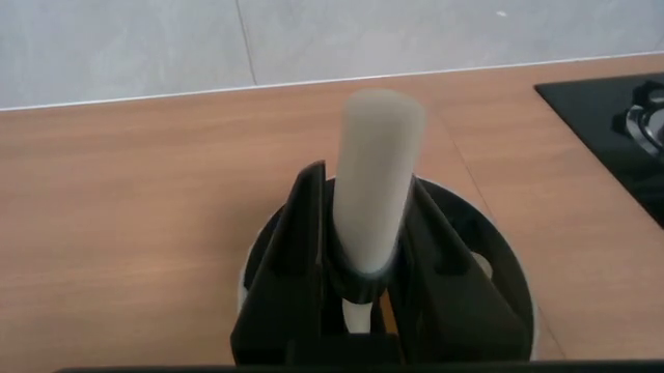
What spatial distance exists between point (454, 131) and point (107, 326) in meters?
0.538

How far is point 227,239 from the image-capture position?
0.409 m

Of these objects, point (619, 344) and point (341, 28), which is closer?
point (619, 344)

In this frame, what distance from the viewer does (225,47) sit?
0.595 m

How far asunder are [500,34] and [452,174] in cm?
35.5

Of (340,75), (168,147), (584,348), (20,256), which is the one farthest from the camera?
(340,75)

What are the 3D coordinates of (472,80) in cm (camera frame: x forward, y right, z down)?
(65.3, 27.6, -21.7)

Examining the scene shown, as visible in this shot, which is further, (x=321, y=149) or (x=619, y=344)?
(x=321, y=149)

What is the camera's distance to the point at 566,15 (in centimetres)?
62.9

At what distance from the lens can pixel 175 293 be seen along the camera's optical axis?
365mm

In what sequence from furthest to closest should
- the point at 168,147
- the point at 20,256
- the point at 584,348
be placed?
the point at 168,147, the point at 20,256, the point at 584,348

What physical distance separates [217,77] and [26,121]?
0.328 metres

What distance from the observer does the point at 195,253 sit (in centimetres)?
39.8

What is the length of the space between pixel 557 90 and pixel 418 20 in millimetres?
299

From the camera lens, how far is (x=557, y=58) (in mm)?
700

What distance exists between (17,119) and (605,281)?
905 mm

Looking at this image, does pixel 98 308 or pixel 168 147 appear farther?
pixel 168 147

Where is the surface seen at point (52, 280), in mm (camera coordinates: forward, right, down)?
(375, -317, 102)

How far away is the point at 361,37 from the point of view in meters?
0.614

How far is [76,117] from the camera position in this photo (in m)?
0.569

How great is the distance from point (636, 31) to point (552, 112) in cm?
31.2

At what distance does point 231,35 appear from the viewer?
584 millimetres

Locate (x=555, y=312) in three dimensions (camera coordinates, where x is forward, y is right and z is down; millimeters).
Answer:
(355, 240, 130)
